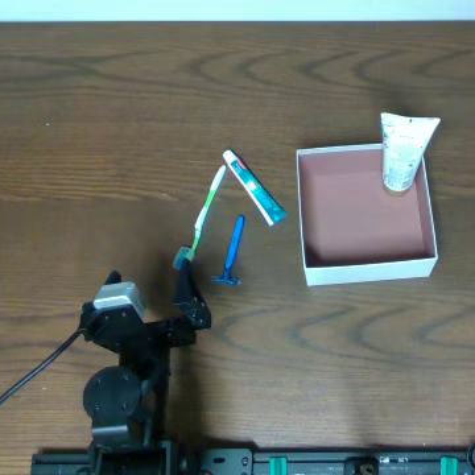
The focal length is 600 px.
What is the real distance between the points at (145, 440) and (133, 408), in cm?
4.9
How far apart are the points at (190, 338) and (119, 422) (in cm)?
15.9
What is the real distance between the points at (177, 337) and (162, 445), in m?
0.123
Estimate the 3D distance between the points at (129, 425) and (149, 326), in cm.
13.0
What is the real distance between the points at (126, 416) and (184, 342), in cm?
15.8
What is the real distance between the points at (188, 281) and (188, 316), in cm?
4.1
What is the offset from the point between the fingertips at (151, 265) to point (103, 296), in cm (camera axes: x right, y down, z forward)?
-4.8, 3.5, -3.3
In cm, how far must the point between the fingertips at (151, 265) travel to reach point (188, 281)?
7.2
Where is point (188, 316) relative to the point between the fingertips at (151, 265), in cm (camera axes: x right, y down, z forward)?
5.9, 5.7, -5.3
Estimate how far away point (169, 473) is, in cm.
64.0
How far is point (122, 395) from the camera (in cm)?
59.3
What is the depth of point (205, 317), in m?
0.729
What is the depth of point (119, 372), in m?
0.603
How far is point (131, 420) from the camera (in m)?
0.595
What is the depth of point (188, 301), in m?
0.694
